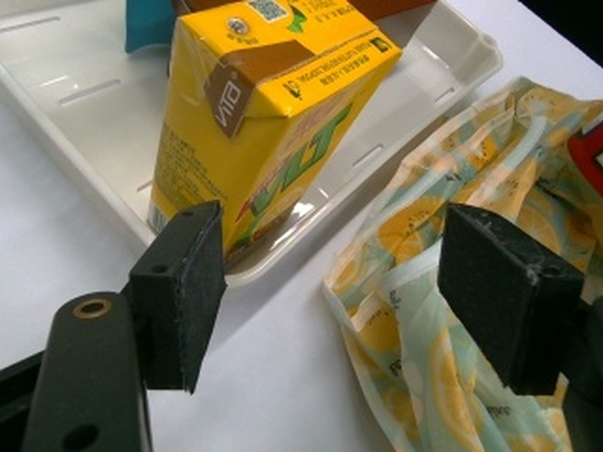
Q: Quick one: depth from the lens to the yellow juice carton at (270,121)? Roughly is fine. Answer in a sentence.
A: From the lens, the yellow juice carton at (270,121) is about 11 cm away.
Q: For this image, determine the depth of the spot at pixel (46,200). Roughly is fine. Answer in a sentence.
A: The range from the camera to the spot at pixel (46,200) is 18 cm.
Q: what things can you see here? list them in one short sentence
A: there's a yellow drink carton in a white tray, something teal and something brown behind it, a lemon-print fabric item with something red on it, and black gripper fingers.
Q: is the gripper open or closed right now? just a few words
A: it's open
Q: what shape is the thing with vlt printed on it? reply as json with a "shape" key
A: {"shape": "rectangular box"}
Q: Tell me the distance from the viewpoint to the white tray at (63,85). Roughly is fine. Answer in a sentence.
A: The distance between the lens and the white tray at (63,85) is 21 cm.
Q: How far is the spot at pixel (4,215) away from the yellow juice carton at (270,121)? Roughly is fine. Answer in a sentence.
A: The estimated distance from the yellow juice carton at (270,121) to the spot at pixel (4,215) is 14 cm.
